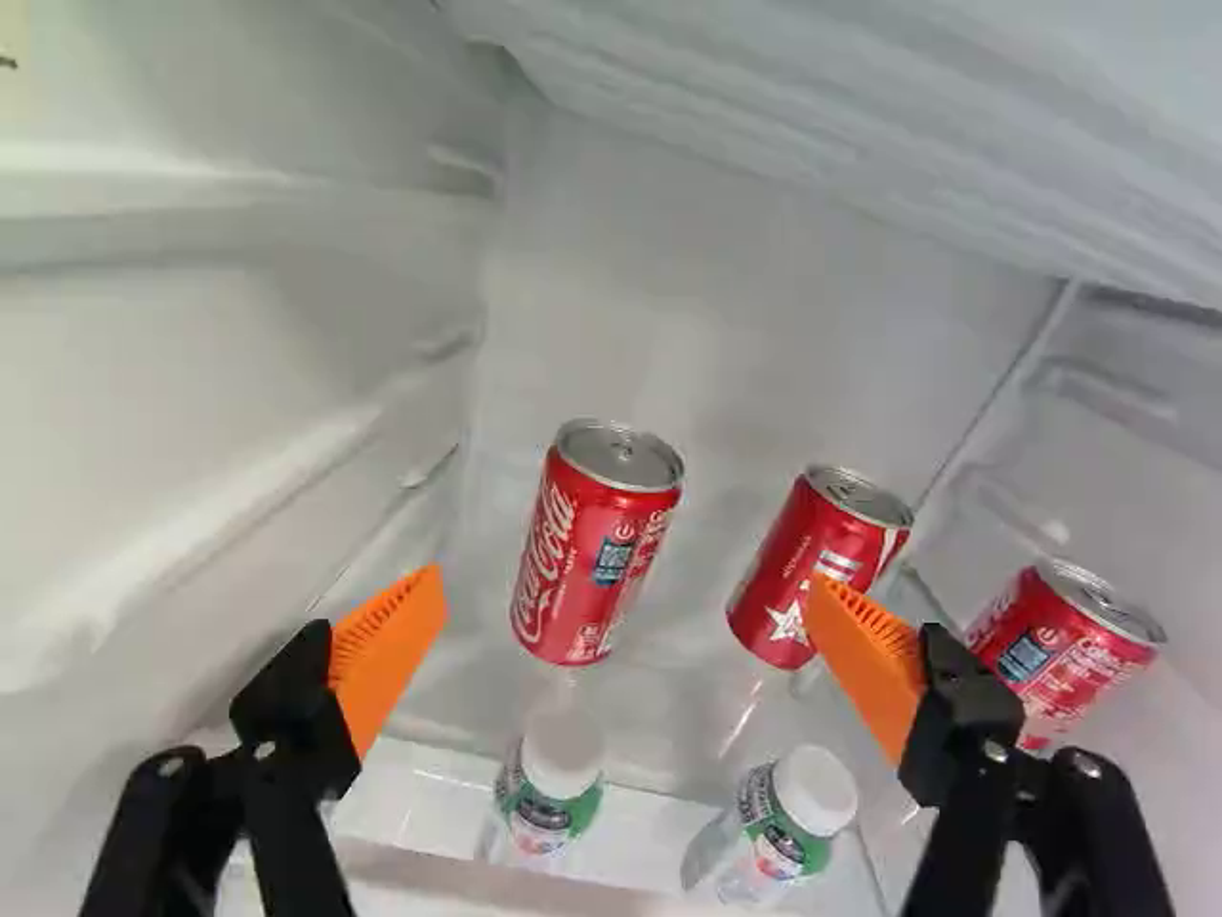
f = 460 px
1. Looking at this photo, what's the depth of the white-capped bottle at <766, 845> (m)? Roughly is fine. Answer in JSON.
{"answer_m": 0.23}
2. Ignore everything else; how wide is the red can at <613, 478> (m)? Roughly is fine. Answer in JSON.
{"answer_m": 0.05}
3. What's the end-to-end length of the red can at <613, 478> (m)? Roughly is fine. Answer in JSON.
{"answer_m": 0.11}
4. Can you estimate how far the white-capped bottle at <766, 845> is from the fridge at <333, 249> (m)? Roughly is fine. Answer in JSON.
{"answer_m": 0.33}
